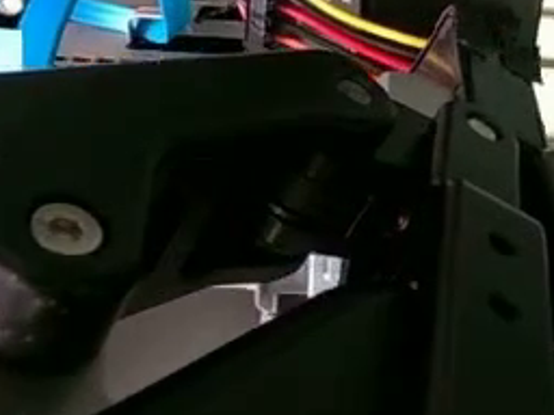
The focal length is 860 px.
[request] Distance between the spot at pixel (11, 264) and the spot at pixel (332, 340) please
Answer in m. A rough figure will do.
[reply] 0.03 metres
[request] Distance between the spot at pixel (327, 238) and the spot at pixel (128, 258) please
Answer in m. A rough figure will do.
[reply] 0.04 metres
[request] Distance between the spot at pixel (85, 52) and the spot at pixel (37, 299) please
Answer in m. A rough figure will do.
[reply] 0.20 metres
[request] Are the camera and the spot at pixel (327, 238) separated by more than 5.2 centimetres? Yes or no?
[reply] Yes
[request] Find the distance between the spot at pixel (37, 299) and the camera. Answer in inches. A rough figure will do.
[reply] 3 inches
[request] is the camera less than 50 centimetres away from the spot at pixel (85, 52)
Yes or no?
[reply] Yes
